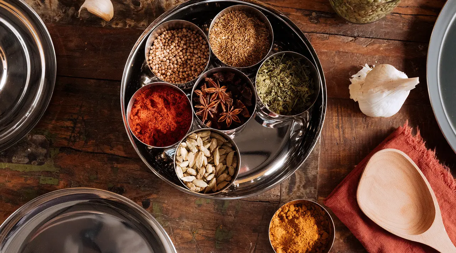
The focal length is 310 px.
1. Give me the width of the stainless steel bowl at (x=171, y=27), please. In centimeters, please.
About 6.7 cm.
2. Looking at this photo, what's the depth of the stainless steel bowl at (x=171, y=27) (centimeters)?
About 32.2 cm.
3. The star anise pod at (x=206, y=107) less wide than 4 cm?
Yep.
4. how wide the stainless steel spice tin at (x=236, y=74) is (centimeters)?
About 7.1 cm.
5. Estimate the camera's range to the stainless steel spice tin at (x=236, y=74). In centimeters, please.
About 31.3 cm.
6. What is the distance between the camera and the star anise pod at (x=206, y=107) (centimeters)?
About 30.4 cm.
